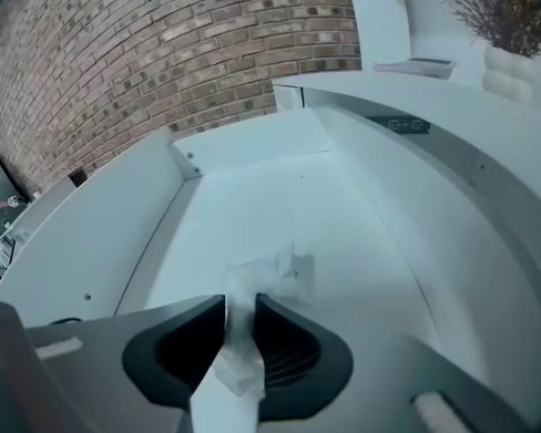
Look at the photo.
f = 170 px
Question: The open white drawer seen at 254,198 from the spot at 200,91, distance in centimetres?
Answer: The straight-line distance between the open white drawer seen at 254,198 and the spot at 200,91 is 72.6 centimetres.

Question: Distance, the spot at 241,225 to the spot at 228,91 in centimetres?
Answer: The vector from the spot at 241,225 to the spot at 228,91 has a length of 73.6 centimetres.

Question: does the camera sit more than 30 centimetres from the spot at 228,91
Answer: yes

Question: Depth of the spot at 241,225 from the viewer in centimetres?
Answer: The depth of the spot at 241,225 is 19.5 centimetres.

Question: How far is the open white drawer seen at 254,198 from me, looking through this camera in centimetres?
Answer: In camera coordinates, the open white drawer seen at 254,198 has a depth of 22.8 centimetres.

Question: So is the spot at 205,74 further from the camera than 100 centimetres, would you say?
Answer: no

Question: What's the camera depth reading for the spot at 134,241 in centimetres?
Answer: The camera is separated from the spot at 134,241 by 17.2 centimetres.

